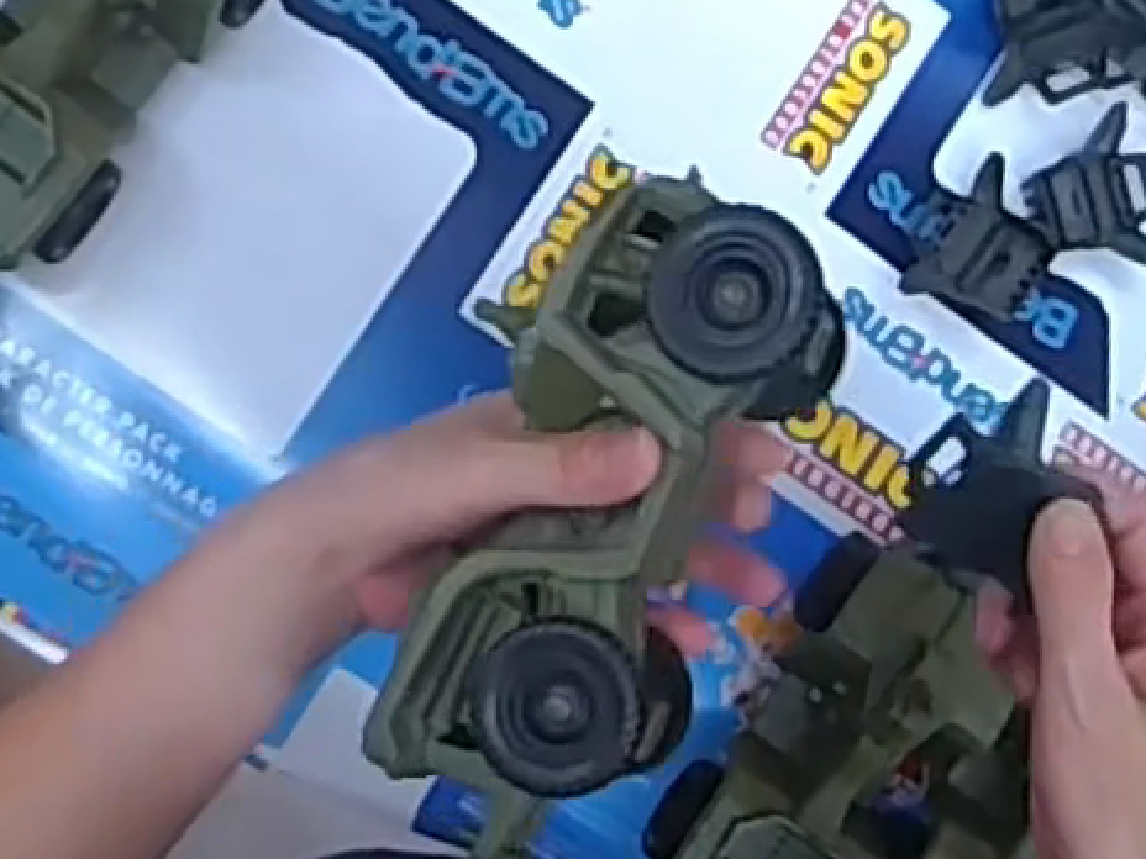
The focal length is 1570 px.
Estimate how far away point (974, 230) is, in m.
0.651
